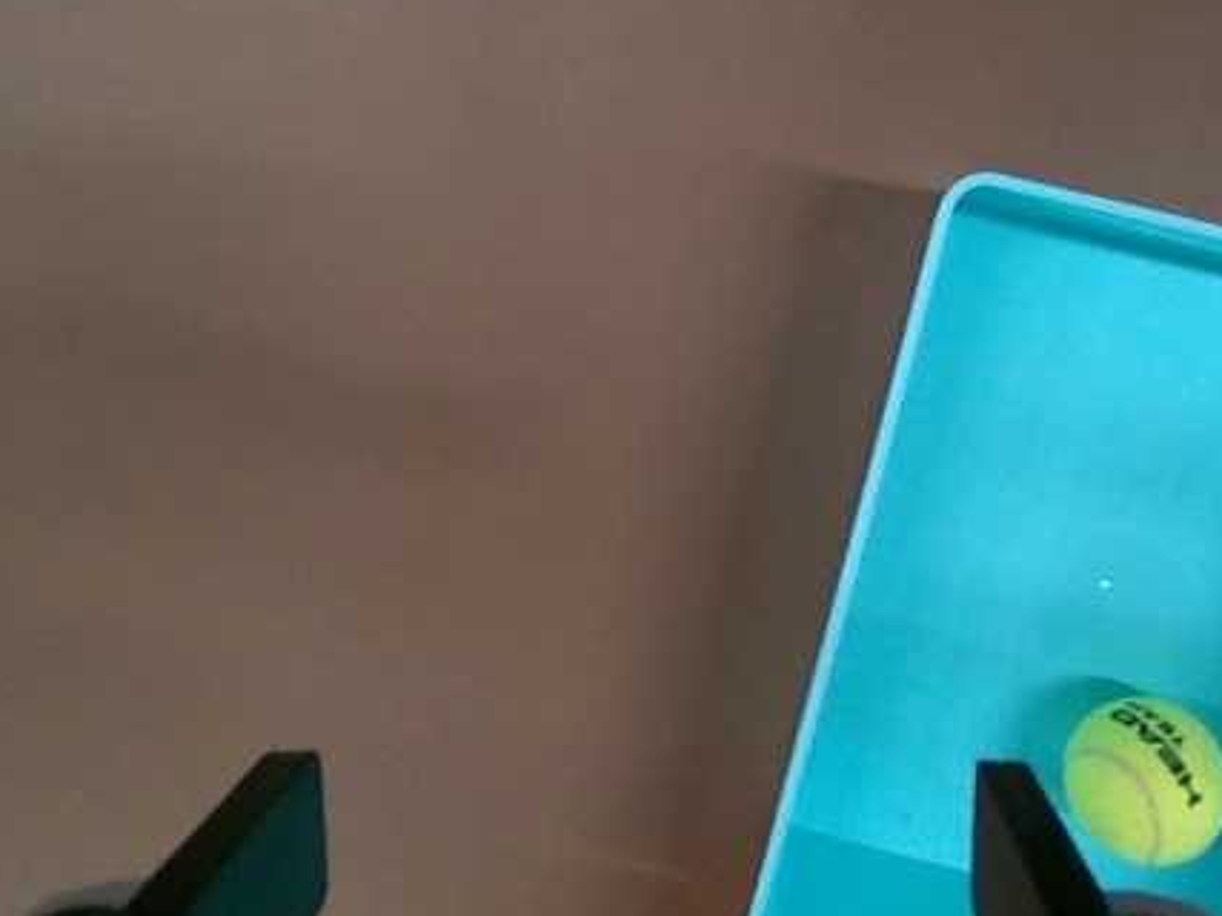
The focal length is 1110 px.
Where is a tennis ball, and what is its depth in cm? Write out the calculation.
Position in the image: (1143, 780)
Edge pixels: (1092, 837), (1203, 726)
Size in pixels = √((1203 - 1092)² + (837 - 726)²) = 157 px
Real size ≈ 6.4 cm
Distance = focal length · real size / size in pixels = 1110 · 6.4 / 157 = 45.2 cm
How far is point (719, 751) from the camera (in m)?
0.511
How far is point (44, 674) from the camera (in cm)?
53.0
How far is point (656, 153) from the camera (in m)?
0.459
